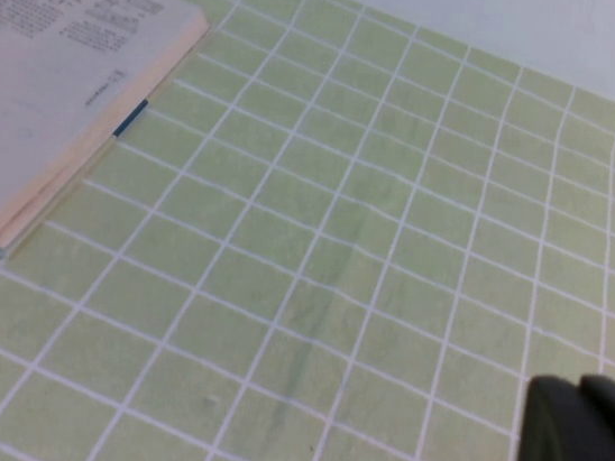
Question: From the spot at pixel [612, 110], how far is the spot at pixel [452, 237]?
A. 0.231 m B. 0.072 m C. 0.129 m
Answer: A

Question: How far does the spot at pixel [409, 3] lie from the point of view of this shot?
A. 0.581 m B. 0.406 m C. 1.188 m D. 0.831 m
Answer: A

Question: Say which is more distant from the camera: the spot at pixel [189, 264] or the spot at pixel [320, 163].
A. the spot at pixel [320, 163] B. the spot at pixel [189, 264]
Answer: A

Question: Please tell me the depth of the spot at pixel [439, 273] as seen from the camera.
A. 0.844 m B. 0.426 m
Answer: B

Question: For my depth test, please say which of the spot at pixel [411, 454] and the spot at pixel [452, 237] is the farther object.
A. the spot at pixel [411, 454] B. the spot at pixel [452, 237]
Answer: B

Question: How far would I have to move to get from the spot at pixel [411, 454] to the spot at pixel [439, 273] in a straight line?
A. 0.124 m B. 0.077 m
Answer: A

